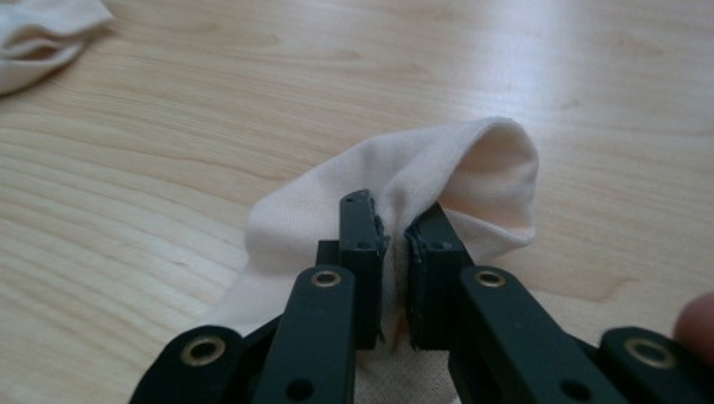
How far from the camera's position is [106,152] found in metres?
0.161

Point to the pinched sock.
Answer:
[421,174]

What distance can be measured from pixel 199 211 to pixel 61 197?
0.058 m

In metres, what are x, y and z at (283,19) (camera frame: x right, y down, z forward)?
(-0.044, -0.114, 0.226)

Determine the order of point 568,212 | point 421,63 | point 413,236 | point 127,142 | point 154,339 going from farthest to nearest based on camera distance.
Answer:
1. point 421,63
2. point 127,142
3. point 568,212
4. point 154,339
5. point 413,236

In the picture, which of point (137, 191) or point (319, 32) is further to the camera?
point (319, 32)

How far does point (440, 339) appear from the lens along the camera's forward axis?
0.250 ft

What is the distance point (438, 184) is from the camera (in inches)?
3.48

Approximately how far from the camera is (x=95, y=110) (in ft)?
0.581

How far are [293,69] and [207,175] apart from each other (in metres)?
0.079

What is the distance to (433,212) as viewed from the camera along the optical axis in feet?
0.290

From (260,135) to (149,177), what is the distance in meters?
0.050

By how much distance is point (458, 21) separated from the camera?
0.741 ft

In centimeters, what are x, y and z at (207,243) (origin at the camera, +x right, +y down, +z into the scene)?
(-5.5, 1.5, 13.6)

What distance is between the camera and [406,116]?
17.5 centimetres

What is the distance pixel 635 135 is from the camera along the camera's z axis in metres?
0.169

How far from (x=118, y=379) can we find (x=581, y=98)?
22.6cm

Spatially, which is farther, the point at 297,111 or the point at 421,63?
the point at 421,63
